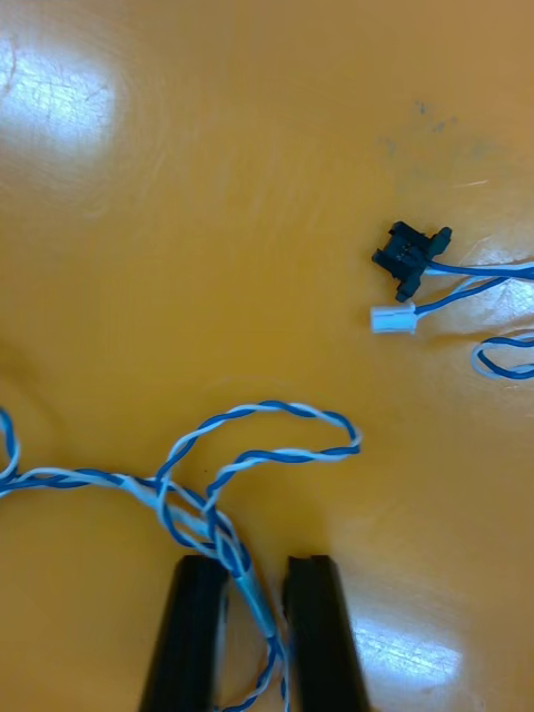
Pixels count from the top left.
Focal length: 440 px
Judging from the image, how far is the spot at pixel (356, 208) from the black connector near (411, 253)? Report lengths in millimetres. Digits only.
14
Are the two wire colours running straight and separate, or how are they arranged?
Twisted together
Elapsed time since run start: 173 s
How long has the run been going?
The run has been going for 173 s.
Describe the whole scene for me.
Blue and white twisted wires lie on a glossy orange-yellow surface, with a pair of dark gripper fingers at the bottom edge around part of the bundle. On the right, a black connector and a small white connector sit at the ends of twisted wires. Bright light reflections and some scratches show on the surface.
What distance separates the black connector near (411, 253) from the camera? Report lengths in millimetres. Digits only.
84
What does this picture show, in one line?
A wrist-camera view of a two-fingered gripper at a blue and white twisted wire harness on an orange surface, with small connectors off to the right.
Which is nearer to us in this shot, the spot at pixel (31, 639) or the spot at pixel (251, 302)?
spot at pixel (251, 302)
